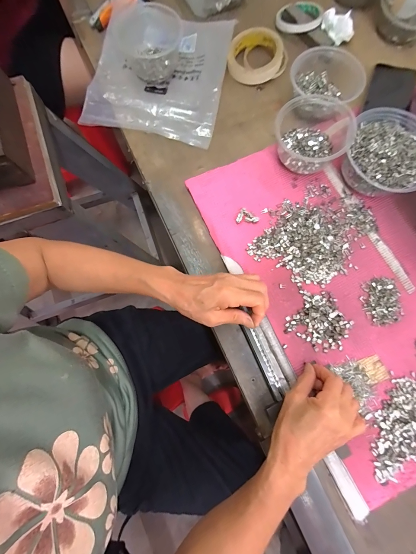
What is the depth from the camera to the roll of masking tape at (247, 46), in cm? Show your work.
Edges: (227, 57), (287, 57)
Real size across the view ≈ 11.0 cm
Size in pixels = 287 - 227 = 60 px
Focal length ≈ 250 px
Distance from the camera = focal length · real size / size in pixels = 250 · 11.0 / 60 = 45.8 cm
